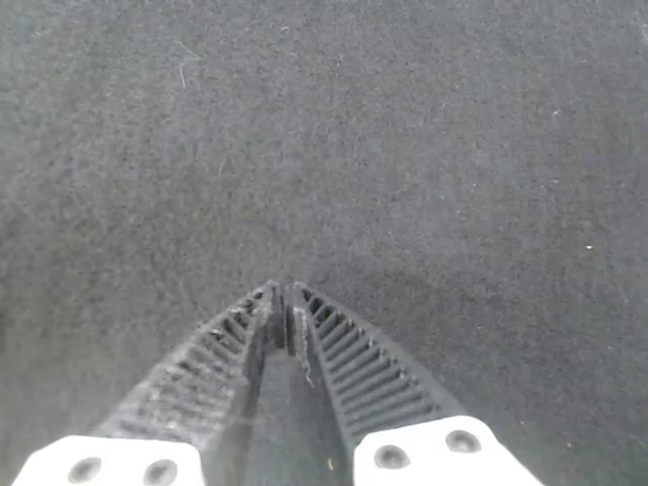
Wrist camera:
| true distance pixel (165,387) to pixel (239,365) | 14 mm |
| pixel (593,269) camera depth | 149 mm |
| pixel (110,200) depth (from camera) | 148 mm |
| range offset pixel (170,80) behind pixel (239,365) | 62 mm |
| pixel (258,310) z-depth | 112 mm |
| measured depth of pixel (165,387) | 88 mm |
